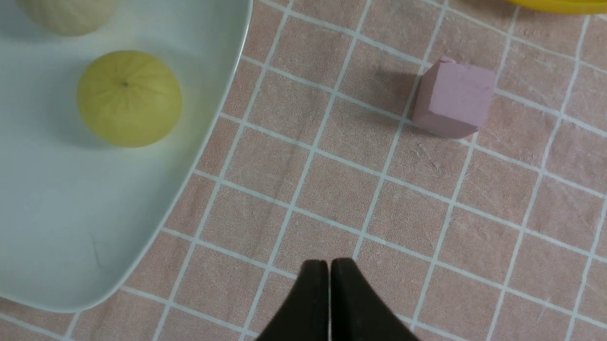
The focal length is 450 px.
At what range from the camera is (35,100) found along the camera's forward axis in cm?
28.1

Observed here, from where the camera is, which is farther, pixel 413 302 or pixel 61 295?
pixel 413 302

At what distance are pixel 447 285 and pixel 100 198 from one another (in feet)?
0.730

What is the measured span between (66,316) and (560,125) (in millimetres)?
337

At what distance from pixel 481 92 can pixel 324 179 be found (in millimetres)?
108

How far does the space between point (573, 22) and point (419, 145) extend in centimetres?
14.0

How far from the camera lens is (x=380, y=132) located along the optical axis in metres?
0.294

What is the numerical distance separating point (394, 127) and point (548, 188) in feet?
0.357

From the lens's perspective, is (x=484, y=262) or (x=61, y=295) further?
(x=484, y=262)

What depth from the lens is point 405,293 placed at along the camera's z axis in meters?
0.282

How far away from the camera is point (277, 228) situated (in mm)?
283

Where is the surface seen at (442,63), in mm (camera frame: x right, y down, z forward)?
(82, -63, 266)

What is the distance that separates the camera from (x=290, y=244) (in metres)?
0.282

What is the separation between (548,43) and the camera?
1.007 feet

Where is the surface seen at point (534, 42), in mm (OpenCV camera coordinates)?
(157, -88, 307)

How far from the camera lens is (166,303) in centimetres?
27.5

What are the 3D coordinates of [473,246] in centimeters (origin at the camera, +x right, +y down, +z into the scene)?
(11.0, 4.9, 28.8)

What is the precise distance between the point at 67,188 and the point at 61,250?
3.7cm

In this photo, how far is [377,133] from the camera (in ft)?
0.965

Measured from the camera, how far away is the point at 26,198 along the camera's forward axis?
27.3 centimetres
